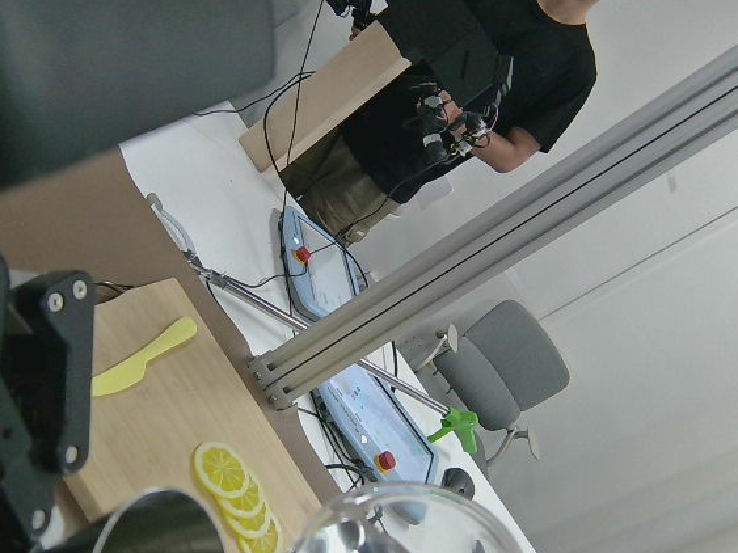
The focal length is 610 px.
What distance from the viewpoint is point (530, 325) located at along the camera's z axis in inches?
94.19

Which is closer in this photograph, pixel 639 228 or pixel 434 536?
pixel 434 536

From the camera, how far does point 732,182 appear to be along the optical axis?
226.5 cm

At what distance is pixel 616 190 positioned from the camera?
57.0 cm

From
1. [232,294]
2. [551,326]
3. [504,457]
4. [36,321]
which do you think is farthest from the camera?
[504,457]

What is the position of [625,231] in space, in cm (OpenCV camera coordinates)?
(100.1, -17.7, 239.6)

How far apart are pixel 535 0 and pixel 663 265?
51.22 inches

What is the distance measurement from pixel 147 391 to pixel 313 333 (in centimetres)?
19.7

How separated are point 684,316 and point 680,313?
1.8cm

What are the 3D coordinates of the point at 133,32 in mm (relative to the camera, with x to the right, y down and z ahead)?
(-27, -28, 69)

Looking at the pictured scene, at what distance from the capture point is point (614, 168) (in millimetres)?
565

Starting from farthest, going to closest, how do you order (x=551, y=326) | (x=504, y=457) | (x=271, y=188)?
1. (x=504, y=457)
2. (x=551, y=326)
3. (x=271, y=188)

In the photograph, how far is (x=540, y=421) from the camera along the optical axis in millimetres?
2653

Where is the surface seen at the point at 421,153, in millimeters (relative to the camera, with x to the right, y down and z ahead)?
(138, -323, 1600)

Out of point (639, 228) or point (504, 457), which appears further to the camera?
point (504, 457)

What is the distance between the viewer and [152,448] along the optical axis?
510mm

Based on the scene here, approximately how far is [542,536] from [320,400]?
7.095 feet

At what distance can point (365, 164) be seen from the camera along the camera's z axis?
164.3 cm

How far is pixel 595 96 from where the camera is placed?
2332mm

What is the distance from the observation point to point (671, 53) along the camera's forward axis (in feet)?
7.326

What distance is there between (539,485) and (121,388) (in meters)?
2.534

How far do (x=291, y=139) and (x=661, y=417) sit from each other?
2.068m

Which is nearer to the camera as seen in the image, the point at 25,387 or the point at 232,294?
the point at 25,387
